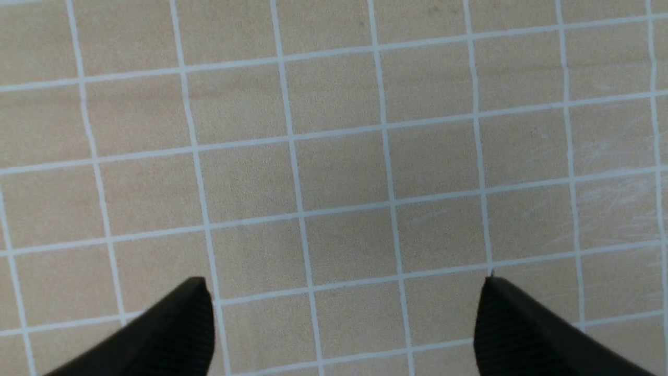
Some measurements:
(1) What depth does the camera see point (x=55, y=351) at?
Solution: ~23.7 cm.
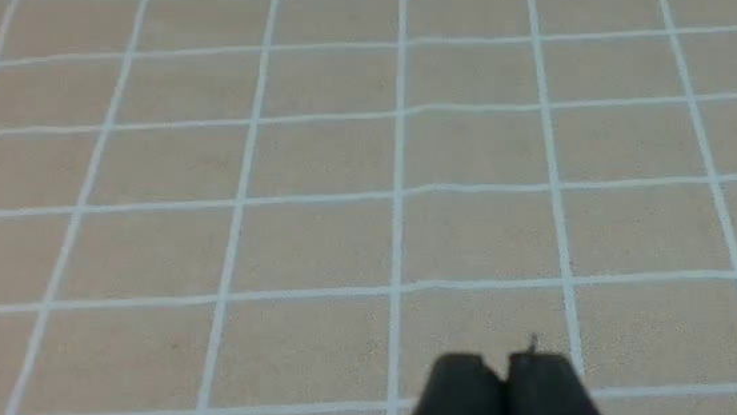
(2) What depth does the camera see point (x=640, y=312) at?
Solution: ~31.7 cm.
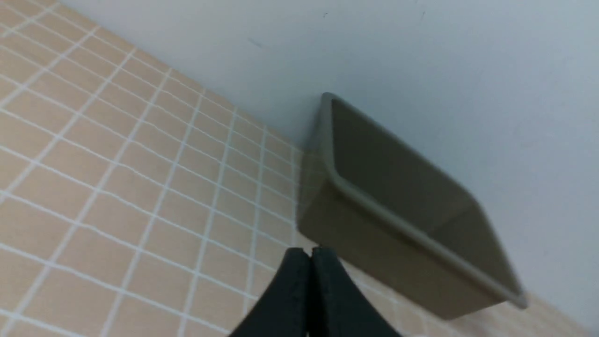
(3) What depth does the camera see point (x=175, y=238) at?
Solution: ~34.5 cm.
